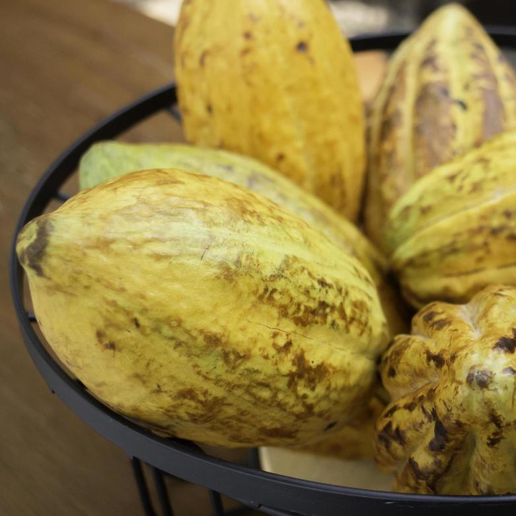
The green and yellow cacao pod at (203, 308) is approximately 10 cm in width.
